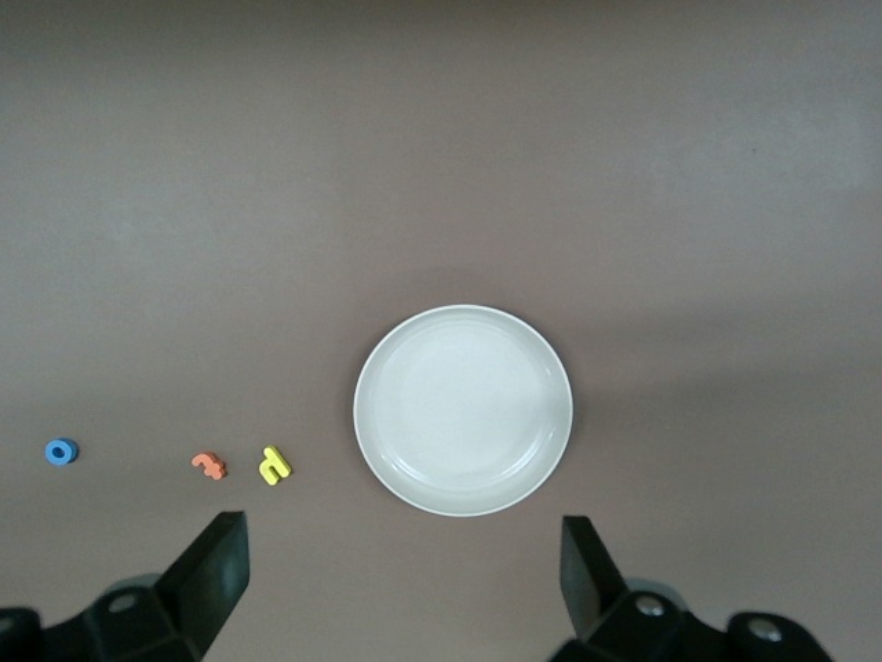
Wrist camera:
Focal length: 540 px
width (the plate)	0.198 m.
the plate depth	0.502 m.
